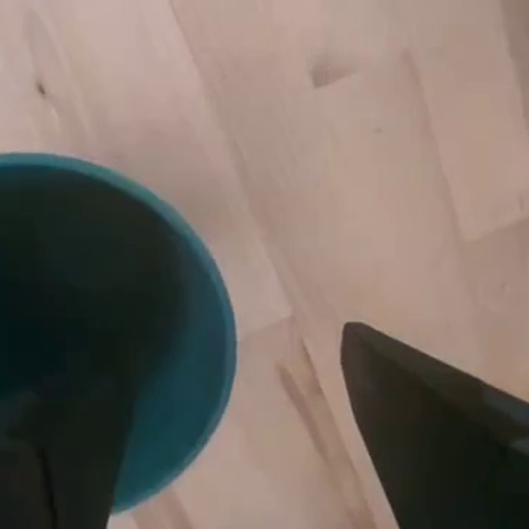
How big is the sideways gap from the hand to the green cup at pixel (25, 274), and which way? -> Left by 7.5cm.
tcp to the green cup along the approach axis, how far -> Around 6.1cm.
